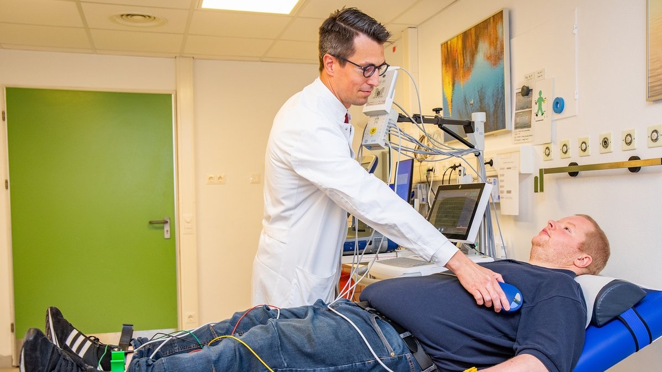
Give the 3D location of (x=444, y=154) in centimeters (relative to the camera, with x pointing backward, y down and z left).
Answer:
(-224, -14, -48)

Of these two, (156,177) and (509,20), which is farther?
(156,177)

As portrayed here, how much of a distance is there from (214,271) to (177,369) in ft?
9.88

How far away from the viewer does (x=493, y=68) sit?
106 inches

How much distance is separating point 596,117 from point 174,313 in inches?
128

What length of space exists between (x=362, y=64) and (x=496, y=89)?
122 cm

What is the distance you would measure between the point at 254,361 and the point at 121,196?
308 cm

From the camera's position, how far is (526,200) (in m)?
2.48

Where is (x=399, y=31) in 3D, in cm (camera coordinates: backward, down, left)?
(-353, -104, -46)

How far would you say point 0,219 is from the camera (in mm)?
3670

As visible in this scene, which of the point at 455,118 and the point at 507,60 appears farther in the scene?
the point at 455,118

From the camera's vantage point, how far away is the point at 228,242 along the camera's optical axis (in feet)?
13.5

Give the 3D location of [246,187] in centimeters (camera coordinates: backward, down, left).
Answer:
(-416, 2, 67)

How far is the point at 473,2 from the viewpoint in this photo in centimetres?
288

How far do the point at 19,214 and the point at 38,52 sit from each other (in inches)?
46.0

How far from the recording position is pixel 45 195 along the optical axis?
12.5 ft

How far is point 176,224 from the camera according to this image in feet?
13.3

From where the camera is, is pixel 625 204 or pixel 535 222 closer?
pixel 625 204

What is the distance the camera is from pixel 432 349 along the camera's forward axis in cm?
138

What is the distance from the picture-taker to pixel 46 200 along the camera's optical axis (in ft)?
12.5

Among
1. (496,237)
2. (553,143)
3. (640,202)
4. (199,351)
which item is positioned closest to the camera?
(199,351)

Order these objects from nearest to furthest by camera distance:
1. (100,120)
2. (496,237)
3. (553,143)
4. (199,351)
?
(199,351)
(553,143)
(496,237)
(100,120)

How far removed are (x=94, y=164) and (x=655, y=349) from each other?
3.62 metres
